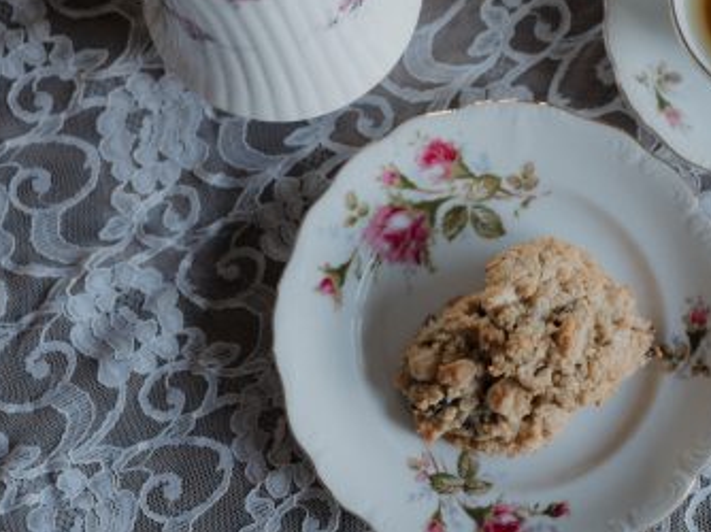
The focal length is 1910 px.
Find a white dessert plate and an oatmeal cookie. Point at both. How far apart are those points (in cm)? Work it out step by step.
White dessert plate: at (441, 256), depth: about 76.6 cm
Oatmeal cookie: at (524, 350), depth: about 71.3 cm
Gap in the image plane: about 4.5 cm
Depth gap = 76.6 - 71.3 = 5.3 cm
Distance = sqrt(gap in the image plane^2 + depth gap^2) = sqrt(4.5^2 + 5.3^2) = 7.0 cm
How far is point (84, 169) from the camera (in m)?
0.784
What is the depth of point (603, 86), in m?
0.784
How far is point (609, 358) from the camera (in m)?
0.721
